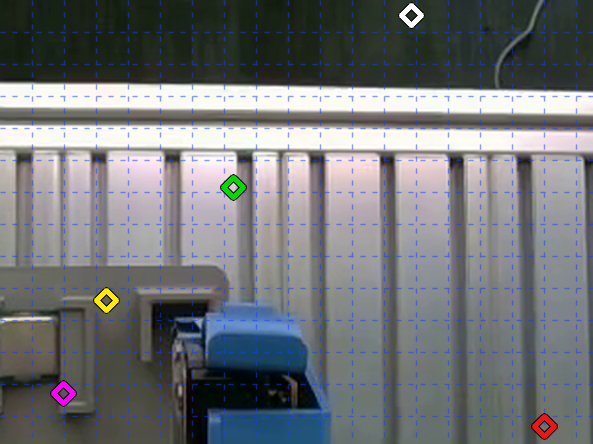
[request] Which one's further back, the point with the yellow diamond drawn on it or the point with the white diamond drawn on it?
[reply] point with the white diamond drawn on it
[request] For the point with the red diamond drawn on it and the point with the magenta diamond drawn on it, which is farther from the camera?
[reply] point with the red diamond drawn on it
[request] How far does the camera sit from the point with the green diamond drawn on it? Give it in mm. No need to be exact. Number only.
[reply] 422
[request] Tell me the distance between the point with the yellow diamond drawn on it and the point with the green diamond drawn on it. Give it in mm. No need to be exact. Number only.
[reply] 92
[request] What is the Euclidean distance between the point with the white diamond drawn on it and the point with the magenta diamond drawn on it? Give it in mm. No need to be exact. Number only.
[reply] 1095
